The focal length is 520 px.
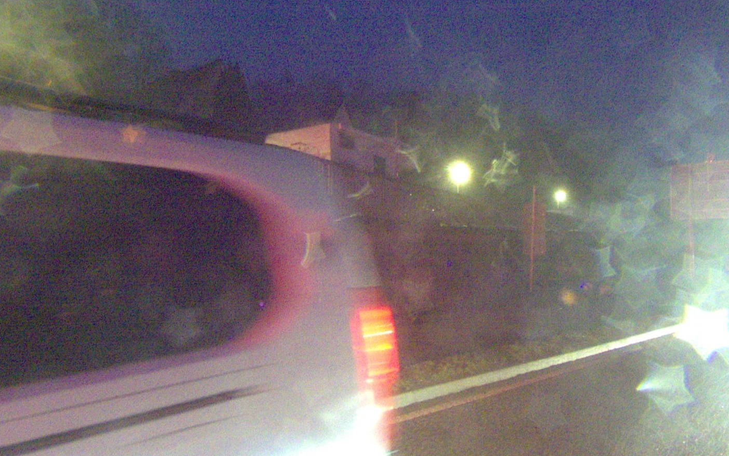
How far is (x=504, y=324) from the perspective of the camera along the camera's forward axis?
9162mm

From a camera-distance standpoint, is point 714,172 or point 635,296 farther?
point 714,172

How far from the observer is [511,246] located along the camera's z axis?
19725mm

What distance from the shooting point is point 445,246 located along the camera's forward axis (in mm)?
13758

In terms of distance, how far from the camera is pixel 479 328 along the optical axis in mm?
8492

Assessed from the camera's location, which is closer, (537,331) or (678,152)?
(537,331)

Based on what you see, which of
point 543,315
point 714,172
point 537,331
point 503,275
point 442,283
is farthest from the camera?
point 714,172

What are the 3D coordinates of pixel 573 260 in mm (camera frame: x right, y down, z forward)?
(12639, 1887, 31509)

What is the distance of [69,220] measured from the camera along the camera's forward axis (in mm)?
1192

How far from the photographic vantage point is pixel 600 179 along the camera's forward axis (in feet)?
188

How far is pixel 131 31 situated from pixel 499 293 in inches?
680

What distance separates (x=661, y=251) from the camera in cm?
5642

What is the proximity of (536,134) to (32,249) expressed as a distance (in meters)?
37.2

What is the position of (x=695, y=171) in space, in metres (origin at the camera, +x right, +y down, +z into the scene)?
(15.32, -2.51, 24.40)

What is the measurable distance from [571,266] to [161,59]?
3180 cm

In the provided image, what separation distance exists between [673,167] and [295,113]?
28.0m

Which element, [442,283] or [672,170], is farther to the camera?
[672,170]

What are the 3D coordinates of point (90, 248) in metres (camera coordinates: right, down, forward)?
(-0.64, 0.05, 1.18)

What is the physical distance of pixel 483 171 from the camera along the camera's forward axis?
6496 cm

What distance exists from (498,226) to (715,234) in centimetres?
5508

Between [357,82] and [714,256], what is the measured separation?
67.6 metres

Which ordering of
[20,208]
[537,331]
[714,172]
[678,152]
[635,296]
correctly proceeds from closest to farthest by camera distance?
[20,208] < [537,331] < [635,296] < [714,172] < [678,152]

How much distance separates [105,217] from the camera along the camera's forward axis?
126 centimetres
